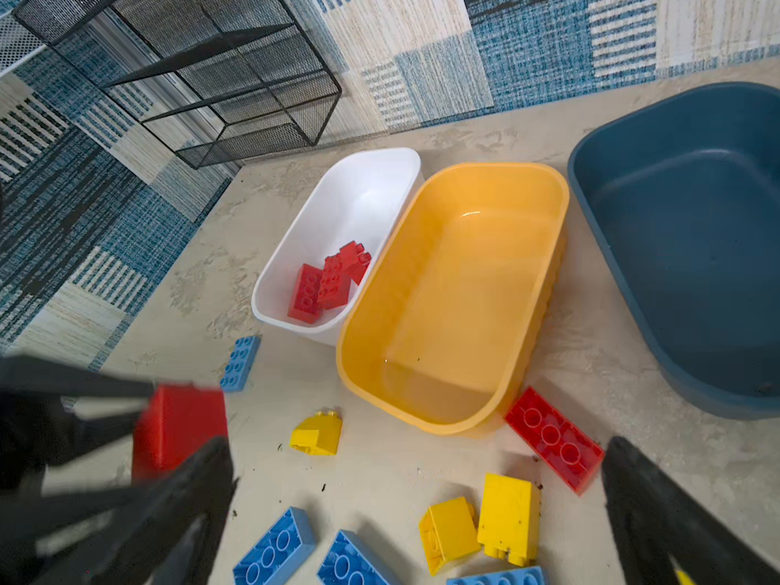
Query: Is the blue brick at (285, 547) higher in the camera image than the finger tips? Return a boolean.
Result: false
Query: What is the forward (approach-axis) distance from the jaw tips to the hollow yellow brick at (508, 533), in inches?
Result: 2.9in
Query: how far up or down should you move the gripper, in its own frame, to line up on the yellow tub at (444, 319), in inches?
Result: down 5.7in
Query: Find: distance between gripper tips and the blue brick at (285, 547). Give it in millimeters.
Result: 291mm
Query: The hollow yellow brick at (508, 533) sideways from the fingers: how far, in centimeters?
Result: right 5.9cm
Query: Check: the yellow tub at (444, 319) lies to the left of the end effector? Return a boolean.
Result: false
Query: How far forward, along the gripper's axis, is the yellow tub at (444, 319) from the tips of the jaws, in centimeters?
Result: 24.7cm
